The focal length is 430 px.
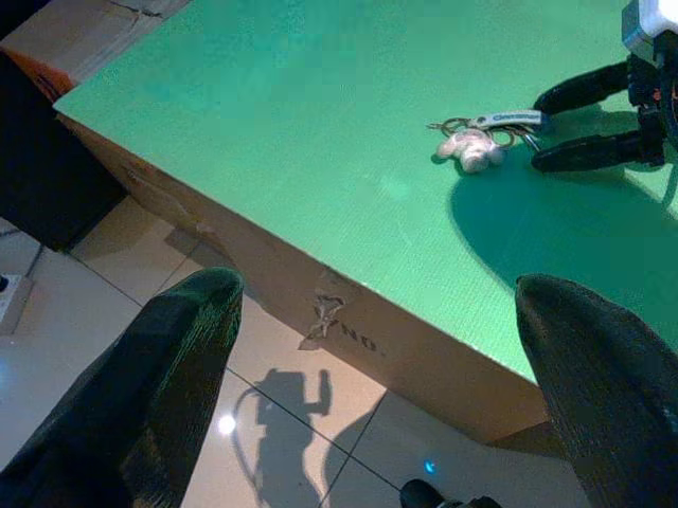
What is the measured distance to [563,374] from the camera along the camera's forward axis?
0.080 m

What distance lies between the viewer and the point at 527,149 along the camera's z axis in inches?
13.82

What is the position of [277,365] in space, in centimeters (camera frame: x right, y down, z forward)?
(-13.1, 20.6, 82.2)

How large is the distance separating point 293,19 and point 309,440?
0.654 metres

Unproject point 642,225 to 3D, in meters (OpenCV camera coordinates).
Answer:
(0.213, -0.023, 0.310)

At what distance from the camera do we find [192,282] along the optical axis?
0.283ft

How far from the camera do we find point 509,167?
1.127 feet

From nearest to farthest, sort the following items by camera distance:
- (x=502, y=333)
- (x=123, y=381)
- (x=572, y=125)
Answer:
(x=123, y=381), (x=502, y=333), (x=572, y=125)

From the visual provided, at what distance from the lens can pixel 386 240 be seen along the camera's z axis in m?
0.319

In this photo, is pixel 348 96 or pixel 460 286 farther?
pixel 348 96

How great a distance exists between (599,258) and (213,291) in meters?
0.297

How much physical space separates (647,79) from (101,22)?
0.743 meters

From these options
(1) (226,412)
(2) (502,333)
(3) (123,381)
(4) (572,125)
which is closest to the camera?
(3) (123,381)

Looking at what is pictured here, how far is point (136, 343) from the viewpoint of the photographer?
0.219 feet

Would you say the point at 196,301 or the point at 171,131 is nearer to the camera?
the point at 196,301

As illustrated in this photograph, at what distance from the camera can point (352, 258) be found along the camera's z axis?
0.314m

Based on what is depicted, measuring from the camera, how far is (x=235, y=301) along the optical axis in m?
0.097

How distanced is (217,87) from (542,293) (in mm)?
402

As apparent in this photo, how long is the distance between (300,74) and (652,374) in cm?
41.1

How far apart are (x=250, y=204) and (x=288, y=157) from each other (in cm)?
5.5

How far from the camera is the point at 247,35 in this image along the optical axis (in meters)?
0.450

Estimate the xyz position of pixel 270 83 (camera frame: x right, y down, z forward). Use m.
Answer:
(-0.072, -0.167, 0.411)

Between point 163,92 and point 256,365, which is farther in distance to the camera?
point 256,365
